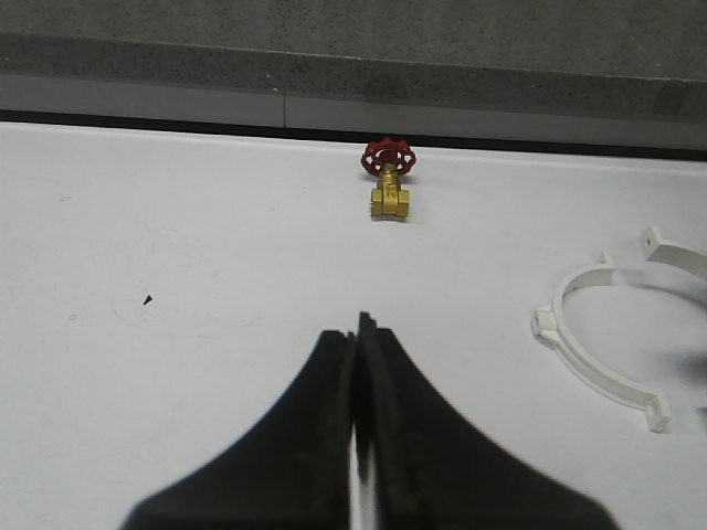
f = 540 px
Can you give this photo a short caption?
Brass valve on a white table

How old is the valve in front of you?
Can't tell from the photo

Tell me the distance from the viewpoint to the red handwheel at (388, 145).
About 50.6 cm.

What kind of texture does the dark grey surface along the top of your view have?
Fine speckles

